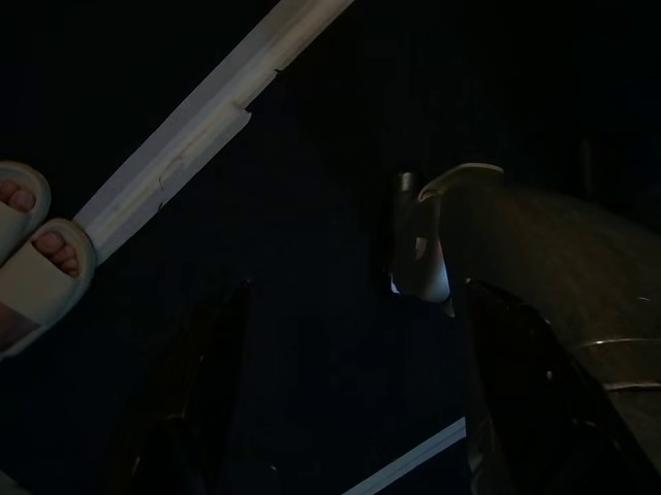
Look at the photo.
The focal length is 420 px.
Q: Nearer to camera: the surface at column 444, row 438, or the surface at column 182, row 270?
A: the surface at column 182, row 270
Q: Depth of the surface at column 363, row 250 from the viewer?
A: approximately 0.610 m
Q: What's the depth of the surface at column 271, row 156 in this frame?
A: approximately 0.557 m
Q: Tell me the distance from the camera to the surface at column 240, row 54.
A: approximately 0.522 m
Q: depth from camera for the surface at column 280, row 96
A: approximately 0.542 m
